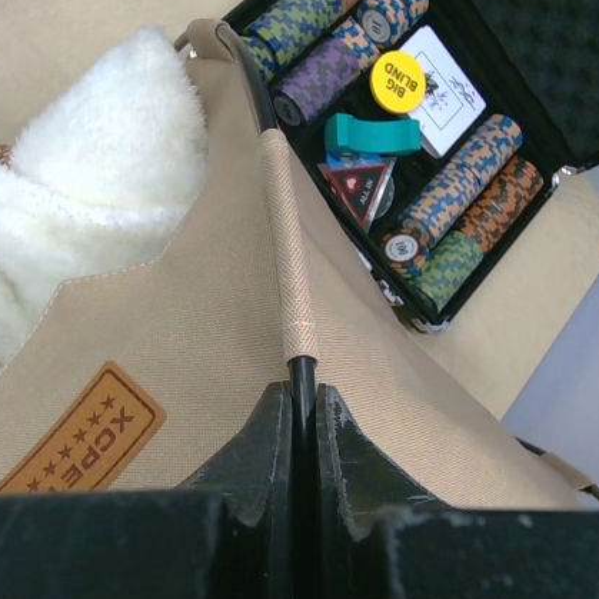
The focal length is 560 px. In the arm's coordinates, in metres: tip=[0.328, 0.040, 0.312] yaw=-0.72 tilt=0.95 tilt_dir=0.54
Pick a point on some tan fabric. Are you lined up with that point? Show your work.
Tan fabric: at (193, 320)
Going straight down, the gripper lands at: (157, 355)
Error right in the image ≈ -0.023 m, after correcting for the viewing angle (in raw pixels, the point is right of the landing spot)
Error up in the image ≈ 0.020 m
Image right, in the arm's axes = (cos(yaw), sin(yaw)) = (cos(-0.72), sin(-0.72)) = (0.752, -0.659)
Image up, in the arm's axes = (-sin(yaw), cos(yaw)) = (0.659, 0.752)
Move = error right * image right + error up * image up = -0.023 * (0.752, -0.659) + 0.020 * (0.659, 0.752) = (-0.004, 0.030) m
Target = tip + move = (0.328, 0.040) + (-0.004, 0.030) = (0.324, 0.070) m
Length of the move = sqrt((-0.004)^2 + 0.030^2) = 0.030 m
Lined up (within 0.02 m)? 0.030 >= 0.02, so no
